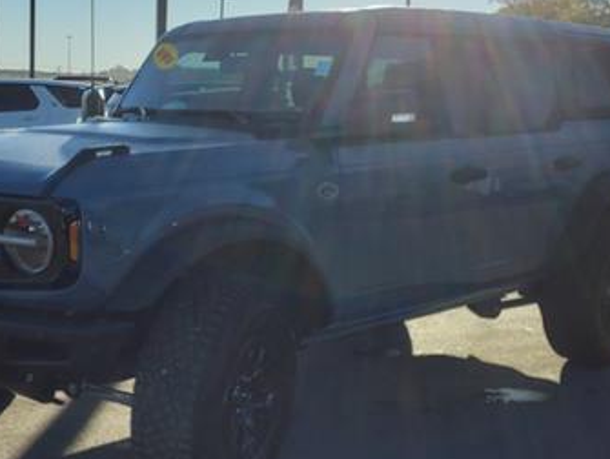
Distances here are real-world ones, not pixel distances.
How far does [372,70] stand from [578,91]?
6.00 ft

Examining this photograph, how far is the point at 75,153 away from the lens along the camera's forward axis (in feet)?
10.5

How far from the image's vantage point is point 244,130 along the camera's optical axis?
3.92 meters

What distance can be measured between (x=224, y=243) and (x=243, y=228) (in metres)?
0.12

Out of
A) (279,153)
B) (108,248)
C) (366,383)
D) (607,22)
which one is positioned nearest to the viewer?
(108,248)

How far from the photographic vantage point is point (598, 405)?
502 centimetres

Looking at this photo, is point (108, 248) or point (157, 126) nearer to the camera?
point (108, 248)

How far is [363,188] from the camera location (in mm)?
4018

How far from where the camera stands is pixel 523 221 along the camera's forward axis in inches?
197

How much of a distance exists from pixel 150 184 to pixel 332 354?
2920mm

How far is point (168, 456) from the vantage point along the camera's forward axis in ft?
10.5

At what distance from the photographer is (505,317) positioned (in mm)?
7055

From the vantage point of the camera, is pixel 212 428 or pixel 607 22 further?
pixel 607 22

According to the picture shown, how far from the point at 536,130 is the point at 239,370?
252 cm

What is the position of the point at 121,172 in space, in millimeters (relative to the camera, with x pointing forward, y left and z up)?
(3163, 669, 209)

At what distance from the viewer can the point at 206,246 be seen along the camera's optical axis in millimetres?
3314

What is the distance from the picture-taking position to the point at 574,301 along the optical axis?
5.37 m

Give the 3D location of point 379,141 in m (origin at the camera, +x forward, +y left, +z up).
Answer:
(4.11, -0.34, 0.41)

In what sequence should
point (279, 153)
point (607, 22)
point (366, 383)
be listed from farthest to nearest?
point (607, 22) > point (366, 383) > point (279, 153)

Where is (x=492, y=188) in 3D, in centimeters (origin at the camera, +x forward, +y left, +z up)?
(475, -98, 22)

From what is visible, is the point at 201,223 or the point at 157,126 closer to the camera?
the point at 201,223

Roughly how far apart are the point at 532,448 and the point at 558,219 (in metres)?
1.48

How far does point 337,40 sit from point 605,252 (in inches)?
91.9
